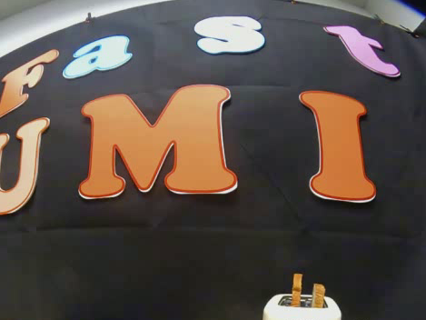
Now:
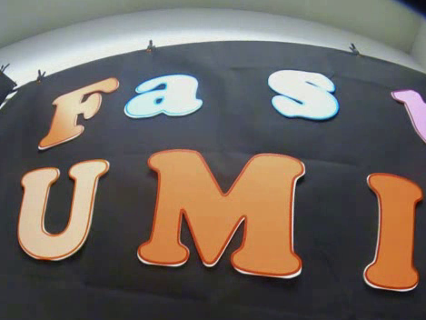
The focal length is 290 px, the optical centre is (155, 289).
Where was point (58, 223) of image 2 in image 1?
[10, 179]
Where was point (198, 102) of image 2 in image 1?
[128, 55]
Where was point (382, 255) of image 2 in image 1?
[328, 165]
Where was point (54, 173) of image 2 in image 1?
[4, 138]
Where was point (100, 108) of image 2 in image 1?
[42, 76]
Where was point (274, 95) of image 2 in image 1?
[200, 38]
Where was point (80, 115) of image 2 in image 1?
[25, 85]
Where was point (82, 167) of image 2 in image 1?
[26, 128]
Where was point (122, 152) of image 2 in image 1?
[62, 109]
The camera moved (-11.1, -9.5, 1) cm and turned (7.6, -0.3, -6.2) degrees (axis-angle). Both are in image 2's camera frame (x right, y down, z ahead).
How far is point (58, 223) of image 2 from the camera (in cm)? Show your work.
In image 1: (10, 179)
Lens distortion: too large to triangulate
Depth by eye ≈ 72.7 cm
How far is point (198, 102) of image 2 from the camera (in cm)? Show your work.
In image 1: (128, 55)
Lens distortion: too large to triangulate
Depth by eye ≈ 63.0 cm
